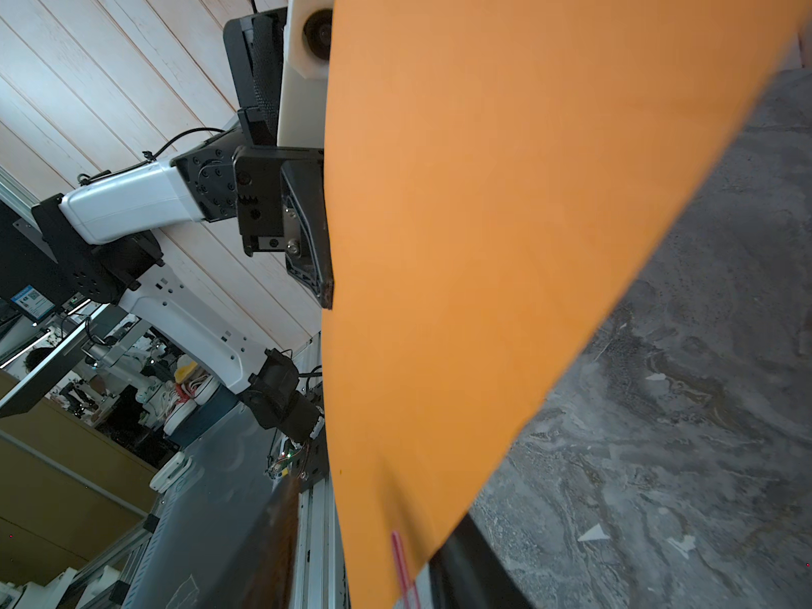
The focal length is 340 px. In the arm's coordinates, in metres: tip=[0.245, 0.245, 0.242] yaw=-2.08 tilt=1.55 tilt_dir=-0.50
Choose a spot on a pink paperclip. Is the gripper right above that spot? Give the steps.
Pink paperclip: pixel (400, 558)
Going straight down, the gripper lands at: (391, 515)
Offset right in the image ≈ 0.000 m
Offset up in the image ≈ -0.009 m
Image right, in the arm's axes = (cos(yaw), sin(yaw)) = (cos(-2.08), sin(-2.08)) = (-0.487, -0.873)
Image up, in the arm's axes = (-sin(yaw), cos(yaw)) = (0.873, -0.487)
Move = offset right × image right + offset up × image up = 0.000 × (-0.487, -0.873) + (-0.009) × (0.873, -0.487) = (-0.008, 0.004) m
New position = tip + move = (0.245, 0.245) + (-0.008, 0.004) = (0.237, 0.249) m
Distance to move = √((-0.008)² + 0.004²) = 0.009 m
Lined up (within 0.02 m)? 0.009 < 0.02, so yes
